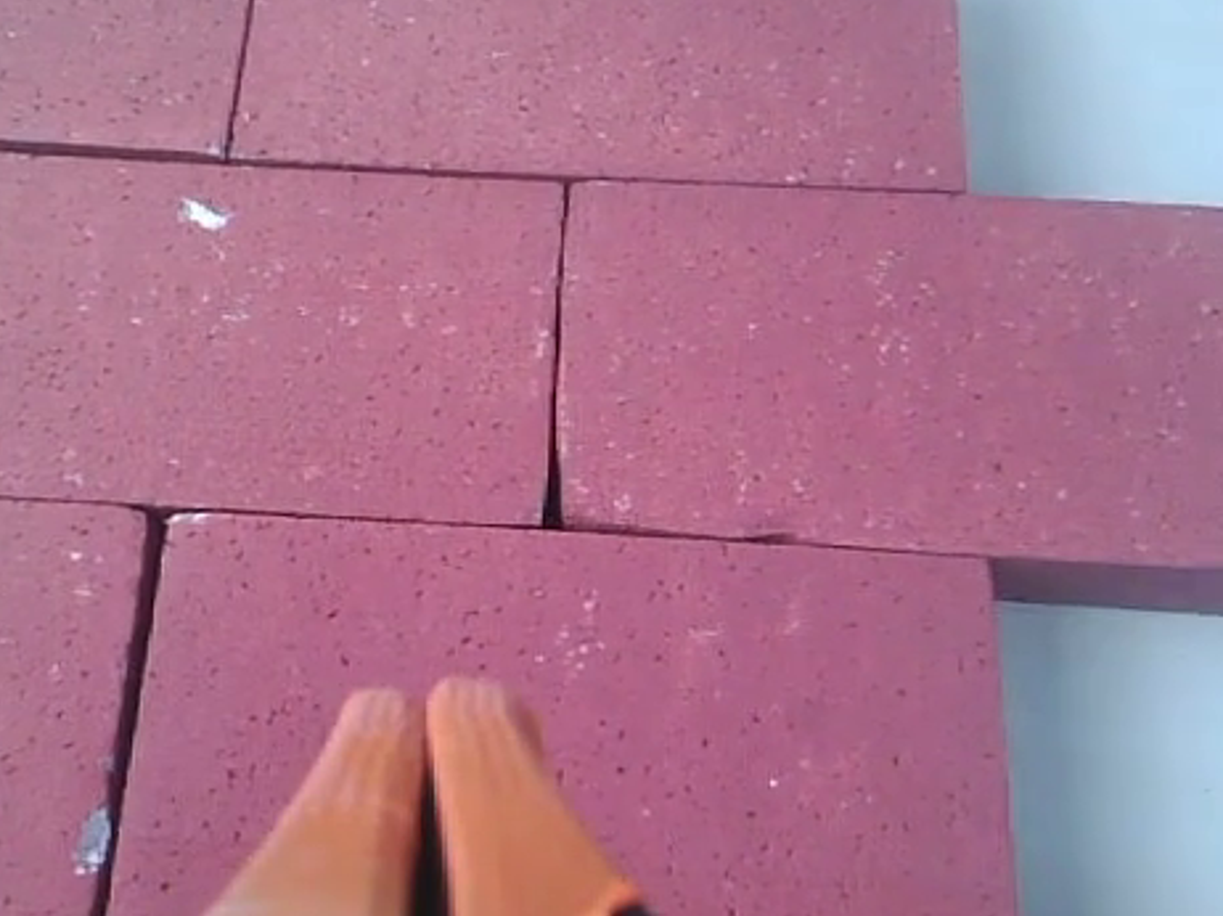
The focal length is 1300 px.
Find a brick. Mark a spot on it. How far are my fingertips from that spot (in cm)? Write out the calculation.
Where the fingertips would meet: at (432, 782), depth ≈ 12.0 cm
Brick: at (446, 27), depth ≈ 44.6 cm
Forward = object depth - fingertip depth = 44.6 - 12.0 = 32.6 cm
Right of the fingertips ≈ 0.3 cm
Down from the fingertips ≈ -17.1 cm
Distance = √(forward² + right² + down²) = √(32.6² + 0.3² + (-17.1)²) = 36.8 cm
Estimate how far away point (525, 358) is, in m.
0.403
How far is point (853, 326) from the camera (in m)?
0.402
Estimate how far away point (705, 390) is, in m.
0.397
